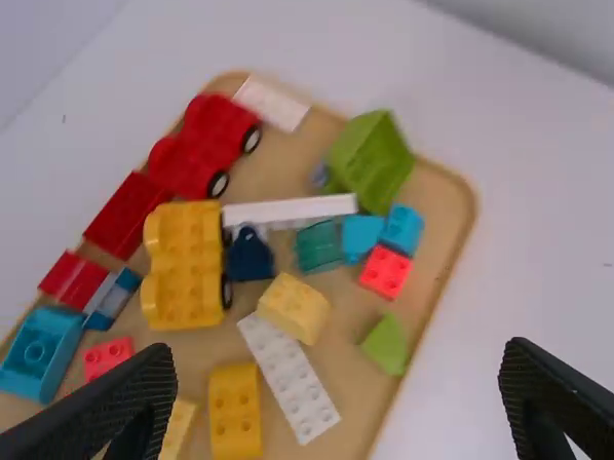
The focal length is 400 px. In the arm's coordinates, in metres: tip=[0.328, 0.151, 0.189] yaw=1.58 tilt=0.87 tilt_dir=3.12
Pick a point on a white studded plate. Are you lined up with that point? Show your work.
White studded plate: pixel (289, 378)
Spot straight below the gripper: (329, 384)
Error right in the image ≈ -0.029 m
Error up in the image ≈ 0.004 m
Image right, in the arm's axes = (cos(yaw), sin(yaw)) = (cos(1.58), sin(1.58)) = (-0.009, 1.000)
Image up, in the arm's axes = (-sin(yaw), cos(yaw)) = (-1.000, -0.009)
Move = error right * image right + error up * image up = -0.029 * (-0.009, 1.000) + 0.004 * (-1.000, -0.009) = (-0.004, -0.029) m
New position = tip + move = (0.328, 0.151) + (-0.004, -0.029) = (0.324, 0.122) m
Length of the move = sqrt((-0.004)^2 + (-0.029)^2) = 0.029 m
Lined up (within 0.02 m)? 0.029 >= 0.02, so no
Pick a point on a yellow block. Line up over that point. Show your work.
Yellow block: pixel (294, 309)
Spot straight below the gripper: (329, 384)
Error right in the image ≈ -0.026 m
Error up in the image ≈ 0.048 m
Image right, in the arm's axes = (cos(yaw), sin(yaw)) = (cos(1.58), sin(1.58)) = (-0.009, 1.000)
Image up, in the arm's axes = (-sin(yaw), cos(yaw)) = (-1.000, -0.009)
Move = error right * image right + error up * image up = -0.026 * (-0.009, 1.000) + 0.048 * (-1.000, -0.009) = (-0.048, -0.026) m
New position = tip + move = (0.328, 0.151) + (-0.048, -0.026) = (0.280, 0.125) m
Length of the move = sqrt((-0.048)^2 + (-0.026)^2) = 0.055 m
Lined up already (within 0.02 m)? 0.055 >= 0.02, so no
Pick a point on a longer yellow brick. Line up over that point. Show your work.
Longer yellow brick: pixel (237, 413)
Spot straight below the gripper: (329, 384)
Error right in the image ≈ -0.062 m
Error up in the image ≈ -0.018 m
Image right, in the arm's axes = (cos(yaw), sin(yaw)) = (cos(1.58), sin(1.58)) = (-0.009, 1.000)
Image up, in the arm's axes = (-sin(yaw), cos(yaw)) = (-1.000, -0.009)
Move = error right * image right + error up * image up = -0.062 * (-0.009, 1.000) + (-0.018) * (-1.000, -0.009) = (0.019, -0.062) m
New position = tip + move = (0.328, 0.151) + (0.019, -0.062) = (0.347, 0.089) m
Length of the move = sqrt(0.019^2 + (-0.062)^2) = 0.065 m
Lined up already (within 0.02 m)? 0.065 >= 0.02, so no
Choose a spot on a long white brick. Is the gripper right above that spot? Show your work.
Long white brick: pixel (289, 211)
Spot straight below the gripper: (329, 384)
Error right in the image ≈ -0.031 m
Error up in the image ≈ 0.119 m
Image right, in the arm's axes = (cos(yaw), sin(yaw)) = (cos(1.58), sin(1.58)) = (-0.009, 1.000)
Image up, in the arm's axes = (-sin(yaw), cos(yaw)) = (-1.000, -0.009)
Move = error right * image right + error up * image up = -0.031 * (-0.009, 1.000) + 0.119 * (-1.000, -0.009) = (-0.119, -0.032) m
New position = tip + move = (0.328, 0.151) + (-0.119, -0.032) = (0.209, 0.119) m
Length of the move = sqrt((-0.119)^2 + (-0.032)^2) = 0.123 m
Lined up (within 0.02 m)? 0.123 >= 0.02, so no
